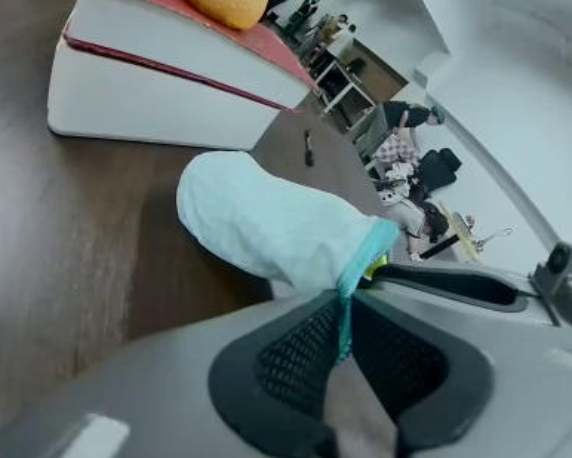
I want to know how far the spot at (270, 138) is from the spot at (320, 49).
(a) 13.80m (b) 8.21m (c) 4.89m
(c)
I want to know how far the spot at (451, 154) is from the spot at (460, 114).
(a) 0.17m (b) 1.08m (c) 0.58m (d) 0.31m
(c)
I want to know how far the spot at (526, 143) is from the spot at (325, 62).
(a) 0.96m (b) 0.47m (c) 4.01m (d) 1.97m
(c)
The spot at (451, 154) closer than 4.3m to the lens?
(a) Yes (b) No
(a)
